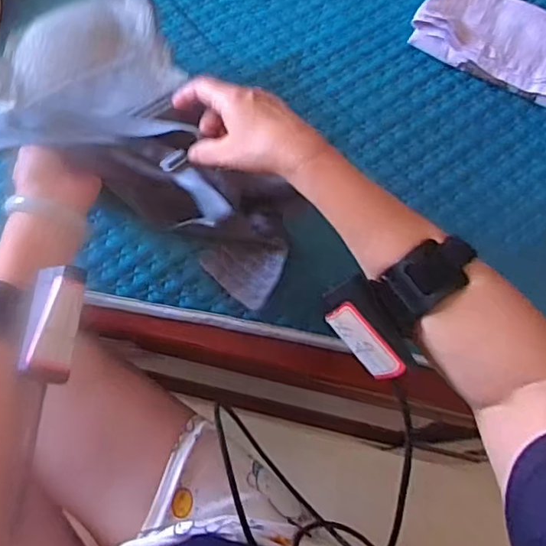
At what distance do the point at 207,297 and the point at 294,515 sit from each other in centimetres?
21.2

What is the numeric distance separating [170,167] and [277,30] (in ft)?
0.798

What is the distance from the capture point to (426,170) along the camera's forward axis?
56.8 centimetres

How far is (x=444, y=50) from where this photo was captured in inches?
23.76

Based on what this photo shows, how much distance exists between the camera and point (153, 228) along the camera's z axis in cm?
50.6

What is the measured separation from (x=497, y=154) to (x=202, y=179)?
1.005ft

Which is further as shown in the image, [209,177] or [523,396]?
[209,177]

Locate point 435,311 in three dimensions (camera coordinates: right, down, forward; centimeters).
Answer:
(10.1, 2.1, 38.8)

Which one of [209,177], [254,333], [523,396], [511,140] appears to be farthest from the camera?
[511,140]

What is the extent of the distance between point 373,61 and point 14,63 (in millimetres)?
366

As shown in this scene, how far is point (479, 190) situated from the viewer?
0.571m

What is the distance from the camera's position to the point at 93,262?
1.660ft

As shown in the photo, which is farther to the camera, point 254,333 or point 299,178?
point 254,333

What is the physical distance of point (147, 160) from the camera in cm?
48.1

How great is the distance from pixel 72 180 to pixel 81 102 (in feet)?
0.243

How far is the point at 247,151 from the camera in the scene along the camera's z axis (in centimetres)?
40.5

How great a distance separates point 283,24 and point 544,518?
20.07 inches

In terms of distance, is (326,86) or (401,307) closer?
(401,307)

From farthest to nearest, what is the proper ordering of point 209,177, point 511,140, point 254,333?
point 511,140
point 254,333
point 209,177

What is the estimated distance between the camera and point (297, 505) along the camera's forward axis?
0.570 meters

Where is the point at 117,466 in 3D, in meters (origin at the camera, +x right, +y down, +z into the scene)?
(-0.152, 0.178, 0.554)

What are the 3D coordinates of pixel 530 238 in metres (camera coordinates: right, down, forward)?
(0.233, -0.038, 0.559)

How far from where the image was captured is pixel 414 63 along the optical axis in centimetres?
61.0
